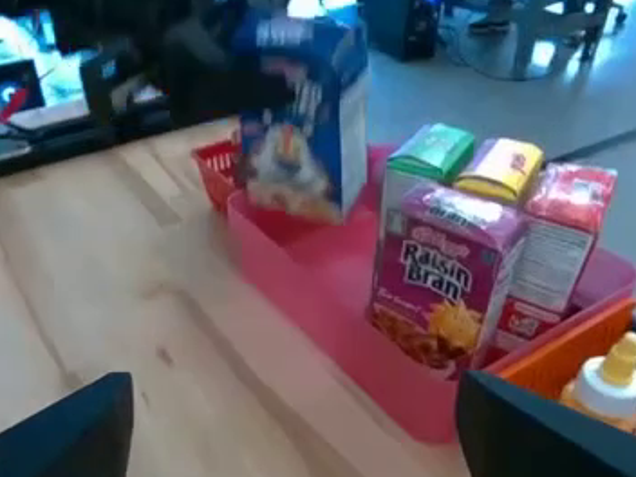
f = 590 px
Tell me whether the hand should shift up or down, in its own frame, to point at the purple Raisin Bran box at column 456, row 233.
Move down.

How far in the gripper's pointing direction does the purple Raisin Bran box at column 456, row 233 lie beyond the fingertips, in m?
About 0.230 m, forward only.

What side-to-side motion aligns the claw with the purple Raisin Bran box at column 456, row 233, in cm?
Estimate: 10.4 cm right.

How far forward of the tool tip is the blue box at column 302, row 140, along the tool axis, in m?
Close to 0.278 m.

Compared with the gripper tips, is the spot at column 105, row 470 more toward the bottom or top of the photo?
The spot at column 105, row 470 is nearer the bottom of the photo than the gripper tips.

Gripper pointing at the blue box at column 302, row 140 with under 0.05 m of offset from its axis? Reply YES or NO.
YES

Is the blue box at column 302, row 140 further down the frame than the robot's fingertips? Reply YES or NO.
NO.

